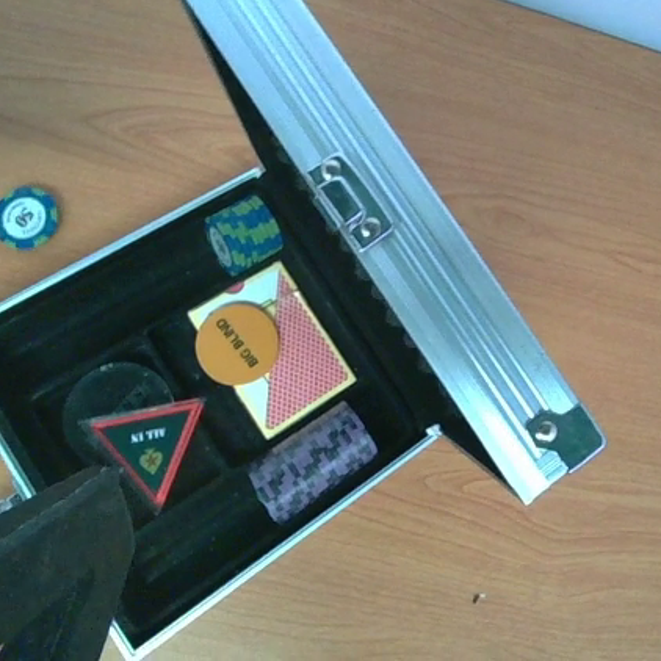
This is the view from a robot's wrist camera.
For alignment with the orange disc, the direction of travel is left.
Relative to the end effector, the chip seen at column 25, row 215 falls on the left.
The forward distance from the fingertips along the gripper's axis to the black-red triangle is 21 centimeters.
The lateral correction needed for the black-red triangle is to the left.
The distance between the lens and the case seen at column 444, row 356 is 18 centimeters.
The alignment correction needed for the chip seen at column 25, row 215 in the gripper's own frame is 25 centimeters left and 6 centimeters down.
